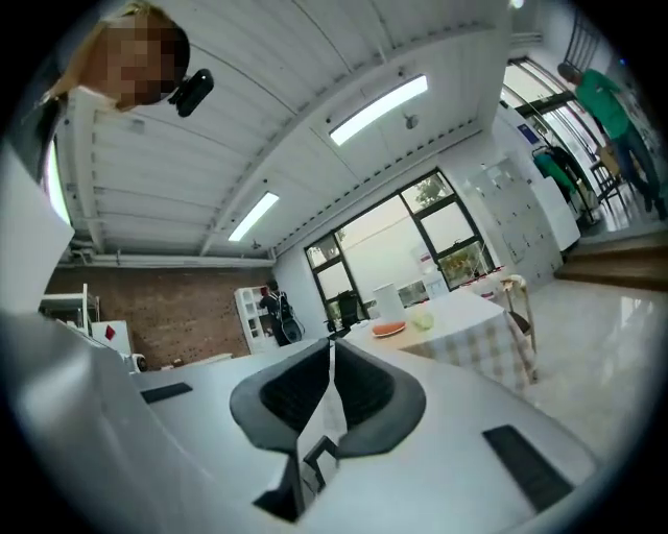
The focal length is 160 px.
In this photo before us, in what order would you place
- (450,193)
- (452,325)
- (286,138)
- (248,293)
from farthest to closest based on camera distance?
(248,293) → (450,193) → (286,138) → (452,325)

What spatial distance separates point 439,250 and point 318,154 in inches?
101.00

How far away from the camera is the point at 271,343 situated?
2.769 meters

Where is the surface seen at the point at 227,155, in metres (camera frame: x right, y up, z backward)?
(-1.216, 1.231, -1.377)

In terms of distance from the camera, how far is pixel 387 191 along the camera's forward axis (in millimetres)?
2905

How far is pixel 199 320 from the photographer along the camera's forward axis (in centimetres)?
228.7

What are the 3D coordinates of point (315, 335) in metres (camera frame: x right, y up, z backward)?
(-0.418, -1.698, -3.488)

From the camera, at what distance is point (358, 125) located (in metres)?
1.276

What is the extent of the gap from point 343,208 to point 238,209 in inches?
77.69

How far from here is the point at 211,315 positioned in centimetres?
250.5

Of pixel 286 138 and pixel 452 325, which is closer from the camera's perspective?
pixel 452 325

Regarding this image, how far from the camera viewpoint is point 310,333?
357.0 centimetres

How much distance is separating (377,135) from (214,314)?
416.5cm

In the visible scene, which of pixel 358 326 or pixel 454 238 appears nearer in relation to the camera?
pixel 358 326

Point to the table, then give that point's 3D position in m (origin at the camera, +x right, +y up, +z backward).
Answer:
(459, 314), at (0.504, -0.204, -0.510)

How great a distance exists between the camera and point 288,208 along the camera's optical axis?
2.788 m

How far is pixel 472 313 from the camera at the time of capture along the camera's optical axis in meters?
0.455

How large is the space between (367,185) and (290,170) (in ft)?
5.057
